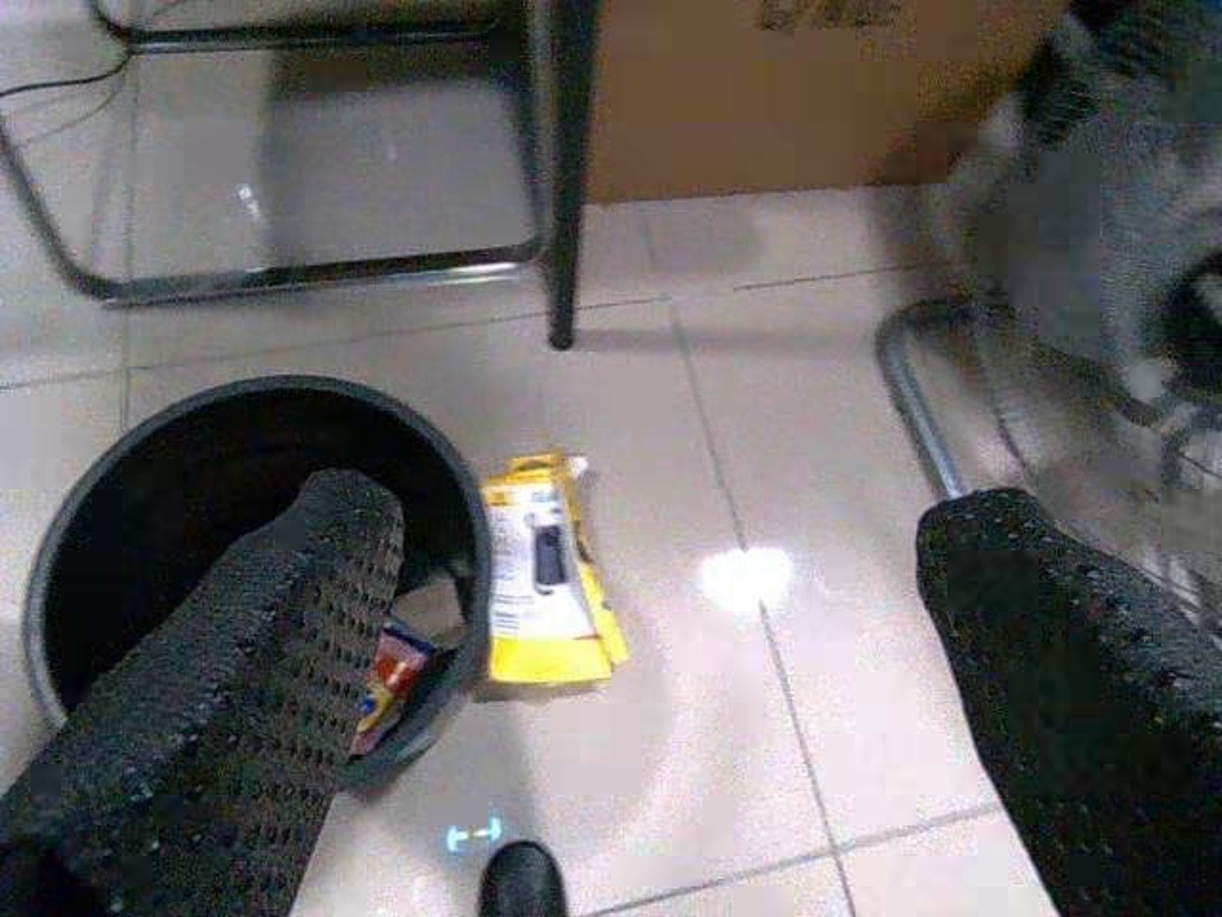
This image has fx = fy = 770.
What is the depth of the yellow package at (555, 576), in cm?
69.3
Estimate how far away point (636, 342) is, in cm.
79.5
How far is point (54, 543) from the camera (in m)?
0.413
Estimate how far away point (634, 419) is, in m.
0.759
